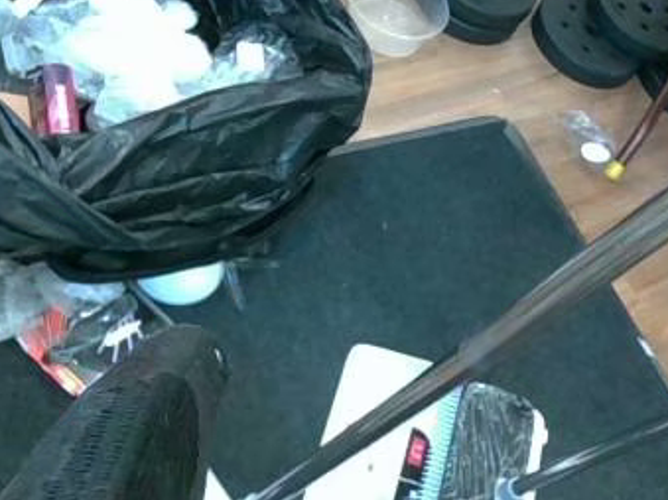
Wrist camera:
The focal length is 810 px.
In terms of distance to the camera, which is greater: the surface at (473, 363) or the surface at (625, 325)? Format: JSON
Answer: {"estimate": "surface at (625, 325)"}
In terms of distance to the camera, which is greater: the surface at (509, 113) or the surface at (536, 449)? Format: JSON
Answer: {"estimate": "surface at (509, 113)"}
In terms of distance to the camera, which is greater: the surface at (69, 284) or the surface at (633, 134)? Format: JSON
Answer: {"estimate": "surface at (633, 134)"}
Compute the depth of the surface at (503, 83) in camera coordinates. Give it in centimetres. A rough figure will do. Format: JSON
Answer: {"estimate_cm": 132}
